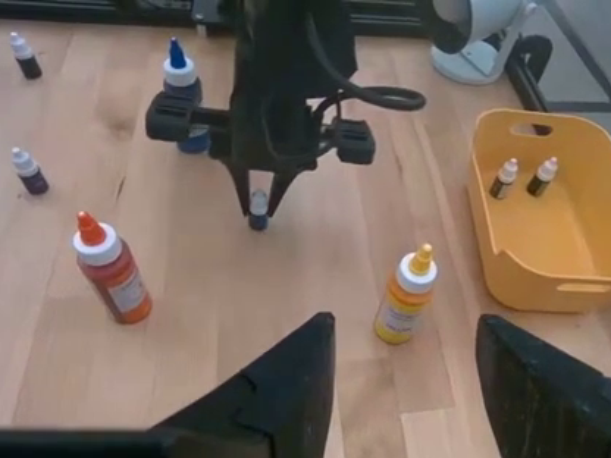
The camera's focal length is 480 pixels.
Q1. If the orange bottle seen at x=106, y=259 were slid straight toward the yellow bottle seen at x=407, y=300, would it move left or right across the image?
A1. right

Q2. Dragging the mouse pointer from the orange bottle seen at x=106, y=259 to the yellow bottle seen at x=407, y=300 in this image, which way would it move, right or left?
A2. right

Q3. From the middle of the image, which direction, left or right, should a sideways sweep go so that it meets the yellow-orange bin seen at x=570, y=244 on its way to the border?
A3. right

